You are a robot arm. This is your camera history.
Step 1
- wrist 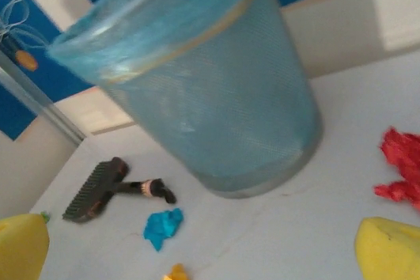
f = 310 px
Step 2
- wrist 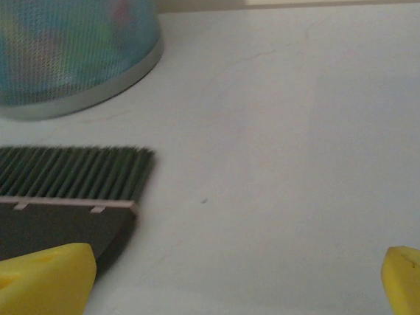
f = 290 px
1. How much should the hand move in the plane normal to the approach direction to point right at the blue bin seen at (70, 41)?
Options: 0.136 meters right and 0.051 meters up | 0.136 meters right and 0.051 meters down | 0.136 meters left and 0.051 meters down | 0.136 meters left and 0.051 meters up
0.136 meters left and 0.051 meters up
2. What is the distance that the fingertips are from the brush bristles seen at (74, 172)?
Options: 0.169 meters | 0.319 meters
0.169 meters
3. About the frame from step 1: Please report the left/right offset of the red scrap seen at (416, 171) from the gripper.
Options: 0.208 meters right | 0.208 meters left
0.208 meters right
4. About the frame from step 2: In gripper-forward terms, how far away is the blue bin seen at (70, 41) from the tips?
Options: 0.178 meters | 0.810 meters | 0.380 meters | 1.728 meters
0.178 meters
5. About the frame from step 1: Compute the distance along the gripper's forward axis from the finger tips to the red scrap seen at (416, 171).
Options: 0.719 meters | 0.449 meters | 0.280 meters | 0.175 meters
0.175 meters
